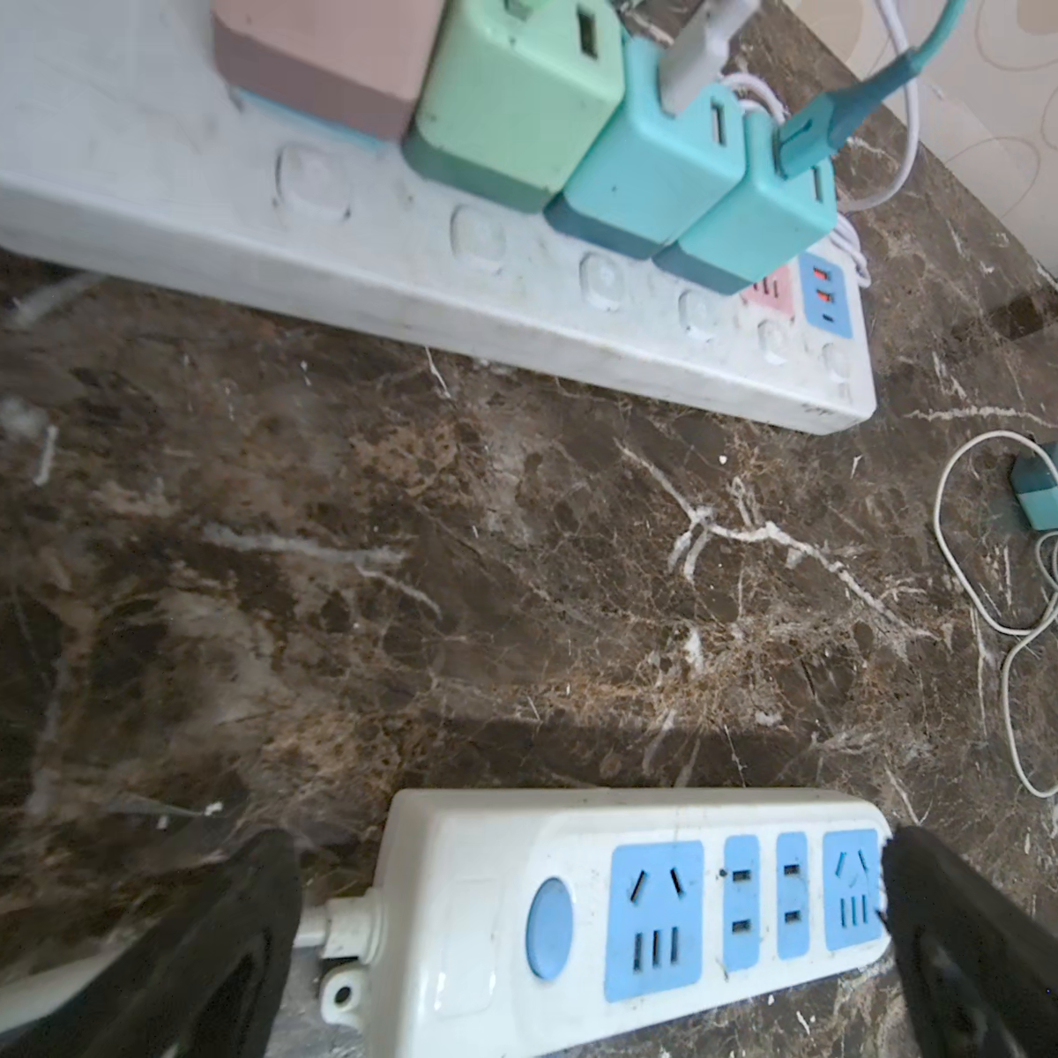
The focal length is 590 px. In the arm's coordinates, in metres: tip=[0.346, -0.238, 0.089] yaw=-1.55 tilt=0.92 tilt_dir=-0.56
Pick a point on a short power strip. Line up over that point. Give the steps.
Short power strip: pixel (647, 917)
Where the gripper would land: (462, 814)
Offset right in the picture ≈ 0.054 m
Offset up in the picture ≈ -0.029 m
Picture right, in the arm's axes = (cos(yaw), sin(yaw)) = (cos(-1.55), sin(-1.55)) = (0.021, -1.000)
Picture up, in the arm's axes = (-sin(yaw), cos(yaw)) = (1.000, 0.021)
Move = offset right * picture right + offset up * picture up = 0.054 * (0.021, -1.000) + (-0.029) * (1.000, 0.021) = (-0.028, -0.055) m
New position = tip + move = (0.346, -0.238) + (-0.028, -0.055) = (0.318, -0.293) m
Distance to move = sqrt((-0.028)^2 + (-0.055)^2) = 0.062 m
Lined up to begin with (within 0.02 m)? 0.062 >= 0.02, so no
